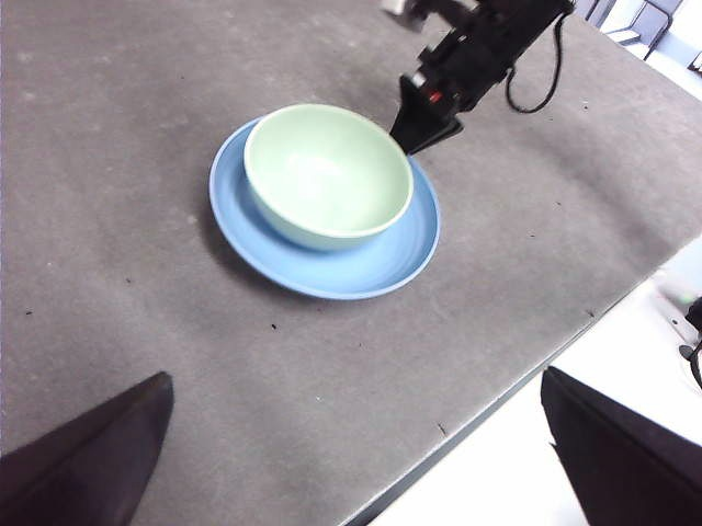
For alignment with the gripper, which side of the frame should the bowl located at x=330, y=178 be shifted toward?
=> right
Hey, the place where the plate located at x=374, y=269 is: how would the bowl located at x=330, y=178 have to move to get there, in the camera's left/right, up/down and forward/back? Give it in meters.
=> 0.042 to the right, 0.089 down, 0.033 back
